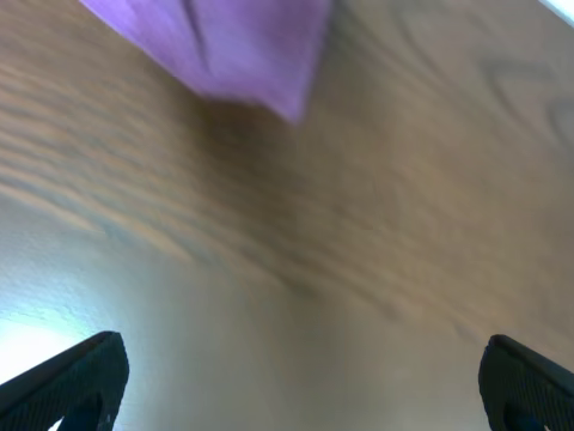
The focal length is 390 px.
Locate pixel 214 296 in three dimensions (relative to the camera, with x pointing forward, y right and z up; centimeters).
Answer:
(27.7, -5.1, -5.7)

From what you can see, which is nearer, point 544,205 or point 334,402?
point 334,402

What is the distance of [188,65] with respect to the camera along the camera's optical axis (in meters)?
0.226

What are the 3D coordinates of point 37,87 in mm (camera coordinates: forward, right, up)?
(241, -153, 78)

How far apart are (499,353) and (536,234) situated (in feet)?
1.177

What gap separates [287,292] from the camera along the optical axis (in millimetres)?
294

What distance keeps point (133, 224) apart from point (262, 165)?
0.321ft

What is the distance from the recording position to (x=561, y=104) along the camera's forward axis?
39.3cm

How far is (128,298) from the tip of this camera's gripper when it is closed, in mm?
196

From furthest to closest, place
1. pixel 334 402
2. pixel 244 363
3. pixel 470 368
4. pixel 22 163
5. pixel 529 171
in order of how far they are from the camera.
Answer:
pixel 529 171, pixel 470 368, pixel 334 402, pixel 244 363, pixel 22 163

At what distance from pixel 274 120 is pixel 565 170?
319mm

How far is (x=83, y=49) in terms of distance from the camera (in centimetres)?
24.9

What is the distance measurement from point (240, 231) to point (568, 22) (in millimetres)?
411

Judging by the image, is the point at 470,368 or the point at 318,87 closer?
the point at 318,87

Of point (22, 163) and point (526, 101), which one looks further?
point (526, 101)

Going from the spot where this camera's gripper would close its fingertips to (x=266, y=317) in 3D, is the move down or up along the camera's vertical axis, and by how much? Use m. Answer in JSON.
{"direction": "down", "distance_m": 0.042}

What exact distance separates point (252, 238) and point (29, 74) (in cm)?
17.4

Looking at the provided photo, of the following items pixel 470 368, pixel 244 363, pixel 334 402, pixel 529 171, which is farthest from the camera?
pixel 529 171

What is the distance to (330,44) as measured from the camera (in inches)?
12.04

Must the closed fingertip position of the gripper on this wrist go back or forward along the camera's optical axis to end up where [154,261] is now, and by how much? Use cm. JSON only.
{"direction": "forward", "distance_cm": 16.9}

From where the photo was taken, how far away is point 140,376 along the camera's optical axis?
0.857 feet

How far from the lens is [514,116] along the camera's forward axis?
0.370m

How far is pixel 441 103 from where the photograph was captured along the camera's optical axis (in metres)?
0.341

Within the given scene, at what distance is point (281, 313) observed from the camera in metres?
0.293

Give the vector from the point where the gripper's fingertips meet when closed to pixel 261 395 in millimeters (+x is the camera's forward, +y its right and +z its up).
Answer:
(193, -21, -100)

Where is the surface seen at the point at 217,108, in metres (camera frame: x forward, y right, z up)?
(0.277, -0.049, 0.076)

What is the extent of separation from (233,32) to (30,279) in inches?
7.73
